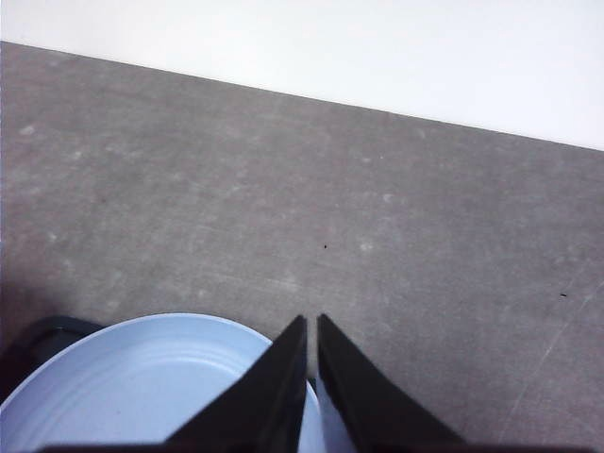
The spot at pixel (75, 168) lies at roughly 0.460 meters from the camera.
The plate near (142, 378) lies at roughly 0.293 meters from the camera.
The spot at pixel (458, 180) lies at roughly 0.515 meters from the camera.
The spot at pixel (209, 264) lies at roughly 0.385 meters from the camera.
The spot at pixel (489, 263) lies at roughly 0.421 meters from the camera.
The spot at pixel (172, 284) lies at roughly 0.365 meters from the camera.
